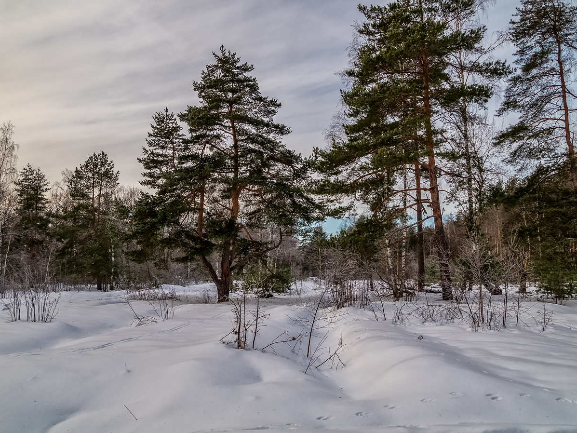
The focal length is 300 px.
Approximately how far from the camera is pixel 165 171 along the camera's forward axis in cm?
1175

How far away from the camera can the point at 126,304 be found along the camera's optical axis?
992 centimetres

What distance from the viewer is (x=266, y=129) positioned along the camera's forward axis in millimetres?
12548

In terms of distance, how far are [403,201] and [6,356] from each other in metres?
13.3

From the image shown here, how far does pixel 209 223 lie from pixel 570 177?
13.0 m

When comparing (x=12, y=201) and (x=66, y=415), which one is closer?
(x=66, y=415)

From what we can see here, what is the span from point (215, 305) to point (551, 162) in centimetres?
1292

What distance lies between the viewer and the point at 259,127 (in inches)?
488

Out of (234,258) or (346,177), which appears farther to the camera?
(234,258)

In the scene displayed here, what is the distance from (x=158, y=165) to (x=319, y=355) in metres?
11.4

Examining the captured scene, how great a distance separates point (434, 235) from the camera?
32.8 feet

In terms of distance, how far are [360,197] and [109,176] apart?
56.2 feet

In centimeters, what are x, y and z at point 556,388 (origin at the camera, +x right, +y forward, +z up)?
(206, 236, -133)

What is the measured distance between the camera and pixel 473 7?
1135 centimetres

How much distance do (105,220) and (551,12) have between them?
2269cm

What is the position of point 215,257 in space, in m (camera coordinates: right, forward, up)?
(-7.60, 31.43, -4.23)

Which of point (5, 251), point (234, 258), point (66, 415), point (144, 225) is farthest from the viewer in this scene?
point (5, 251)

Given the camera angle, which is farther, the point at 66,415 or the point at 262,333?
the point at 262,333

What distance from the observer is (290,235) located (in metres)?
12.6

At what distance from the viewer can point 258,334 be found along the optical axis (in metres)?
4.66

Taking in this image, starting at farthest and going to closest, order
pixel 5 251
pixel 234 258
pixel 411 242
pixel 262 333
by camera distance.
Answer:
pixel 5 251 → pixel 411 242 → pixel 234 258 → pixel 262 333

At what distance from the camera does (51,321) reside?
5.88 m

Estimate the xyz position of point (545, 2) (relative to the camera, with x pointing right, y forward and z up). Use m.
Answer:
(9.48, 11.29, 7.89)
